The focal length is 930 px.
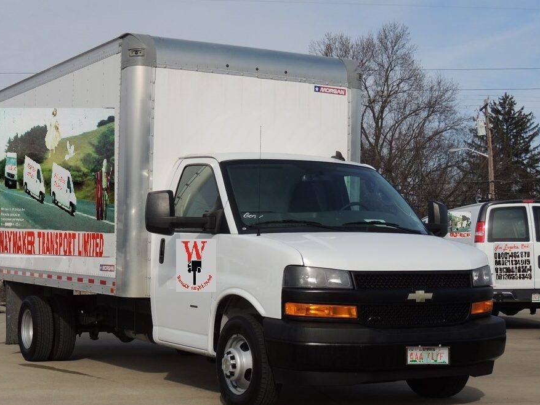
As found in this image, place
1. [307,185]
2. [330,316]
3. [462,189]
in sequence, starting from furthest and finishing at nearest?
[462,189], [307,185], [330,316]

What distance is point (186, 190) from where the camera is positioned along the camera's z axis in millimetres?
8580

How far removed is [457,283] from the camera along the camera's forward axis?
7246 millimetres

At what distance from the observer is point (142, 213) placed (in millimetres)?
8788

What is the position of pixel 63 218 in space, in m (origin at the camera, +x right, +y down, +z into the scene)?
(-2.25, 0.17, 10.12)

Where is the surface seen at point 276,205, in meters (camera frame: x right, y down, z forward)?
(0.05, 0.02, 7.97)

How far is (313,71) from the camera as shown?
32.0ft

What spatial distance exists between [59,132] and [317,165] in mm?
3181

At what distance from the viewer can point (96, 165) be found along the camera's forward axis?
9432mm

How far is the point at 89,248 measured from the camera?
953 centimetres

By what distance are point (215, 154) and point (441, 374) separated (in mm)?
2868

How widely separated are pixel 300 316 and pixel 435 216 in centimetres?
231

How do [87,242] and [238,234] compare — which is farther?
[87,242]

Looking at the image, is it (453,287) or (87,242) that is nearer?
(453,287)

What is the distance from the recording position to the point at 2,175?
11.6m

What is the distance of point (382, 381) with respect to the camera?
6917 mm

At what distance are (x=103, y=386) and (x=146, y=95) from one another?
112 inches

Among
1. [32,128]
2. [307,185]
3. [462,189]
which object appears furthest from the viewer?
[462,189]

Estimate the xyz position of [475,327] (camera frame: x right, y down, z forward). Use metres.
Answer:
(1.60, 0.97, 7.26)

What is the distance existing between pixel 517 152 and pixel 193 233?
66391mm

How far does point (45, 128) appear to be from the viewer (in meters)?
10.5

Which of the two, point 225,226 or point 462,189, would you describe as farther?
point 462,189

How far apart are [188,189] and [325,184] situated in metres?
1.26
